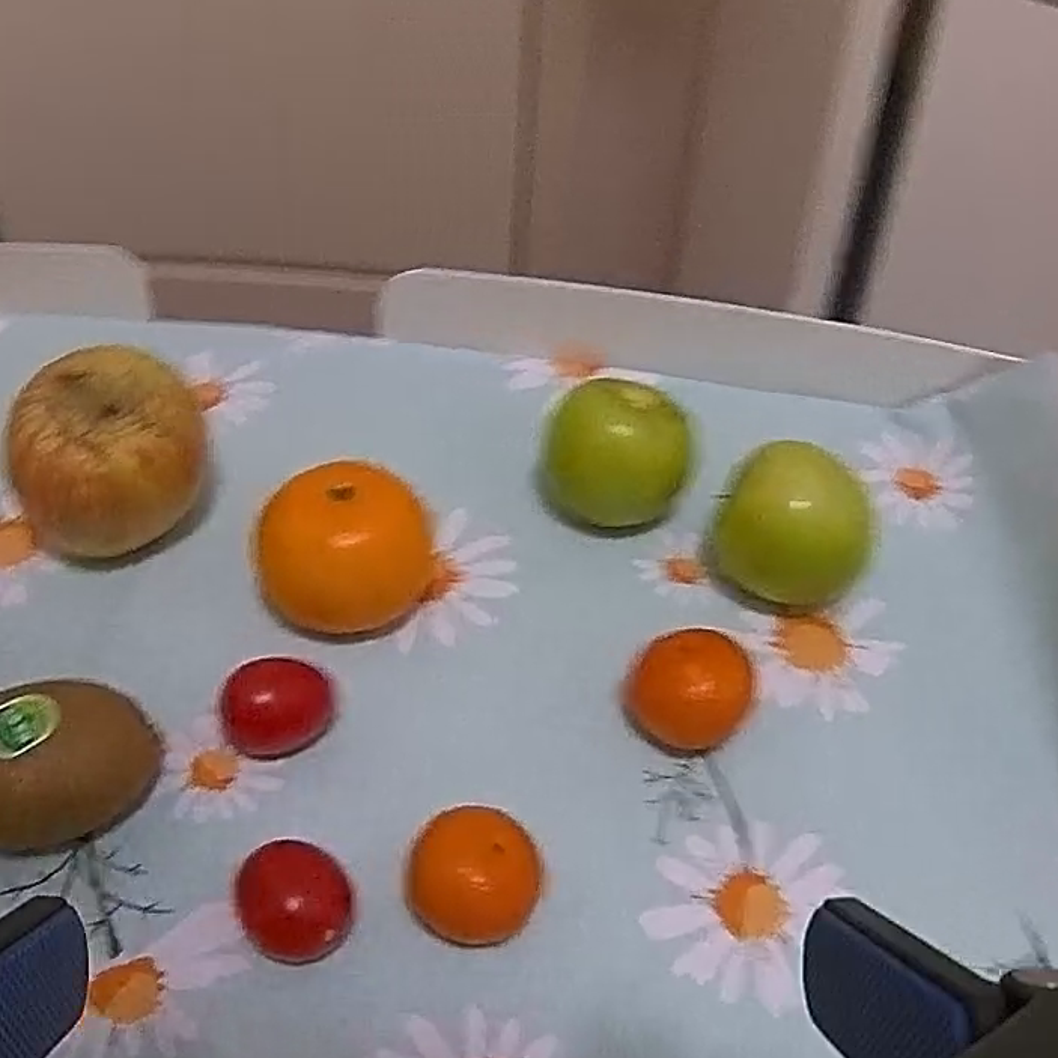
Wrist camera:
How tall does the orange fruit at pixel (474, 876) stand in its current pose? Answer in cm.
2.9 cm

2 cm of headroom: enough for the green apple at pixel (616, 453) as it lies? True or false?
false

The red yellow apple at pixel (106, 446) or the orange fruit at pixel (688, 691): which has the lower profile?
the orange fruit

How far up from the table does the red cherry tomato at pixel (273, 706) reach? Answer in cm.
2.5 cm

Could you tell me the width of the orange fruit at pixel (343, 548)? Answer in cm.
5.6 cm

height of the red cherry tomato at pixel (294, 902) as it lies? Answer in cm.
2.4 cm

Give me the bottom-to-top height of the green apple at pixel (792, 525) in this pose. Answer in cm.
4.8 cm

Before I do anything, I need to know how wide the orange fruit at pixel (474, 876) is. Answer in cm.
3.5 cm

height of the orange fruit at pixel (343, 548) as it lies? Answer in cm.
4.1 cm

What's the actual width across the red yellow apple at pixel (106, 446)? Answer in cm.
6.7 cm

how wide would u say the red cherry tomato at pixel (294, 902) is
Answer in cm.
3.3 cm

